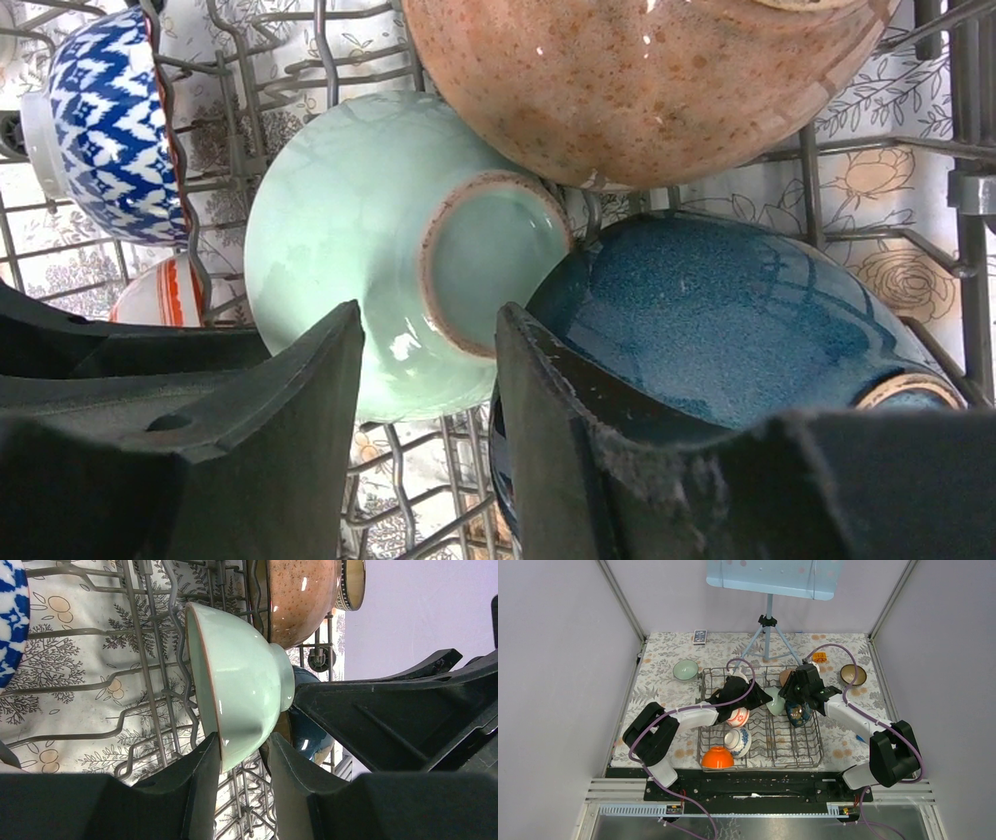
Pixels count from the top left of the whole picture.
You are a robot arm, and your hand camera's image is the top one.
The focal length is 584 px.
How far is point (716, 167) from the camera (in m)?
0.143
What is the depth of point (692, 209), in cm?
21.4
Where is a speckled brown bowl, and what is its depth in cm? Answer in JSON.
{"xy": [607, 35], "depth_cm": 11.4}
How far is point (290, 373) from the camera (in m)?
0.095
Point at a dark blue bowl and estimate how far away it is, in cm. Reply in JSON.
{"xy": [728, 311], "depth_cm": 12.8}
